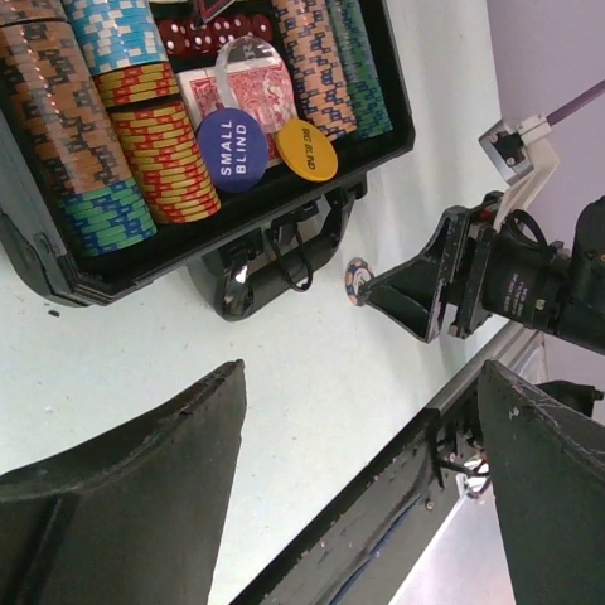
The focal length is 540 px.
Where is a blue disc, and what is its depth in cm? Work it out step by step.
Pixel: (235, 151)
Opposite edges: (218, 109), (250, 186)
Size in the image = √((250 - 218)² + (186 - 109)²) = 83 px
Physical size ≈ 4.6 cm
Distance from the camera = focal length · physical size / size in the image = 540 · 4.6 / 83 = 29.9 cm
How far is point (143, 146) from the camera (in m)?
0.26
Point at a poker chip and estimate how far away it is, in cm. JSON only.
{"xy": [357, 274], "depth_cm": 47.1}
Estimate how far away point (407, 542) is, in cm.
52.7
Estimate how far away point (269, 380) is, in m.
0.38
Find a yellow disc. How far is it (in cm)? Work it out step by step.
Pixel: (305, 148)
Opposite edges: (282, 129), (333, 176)
Size in the image = √((333 - 282)² + (176 - 129)²) = 69 px
Physical size ≈ 4.5 cm
Distance from the camera = focal length · physical size / size in the image = 540 · 4.5 / 69 = 35.2 cm
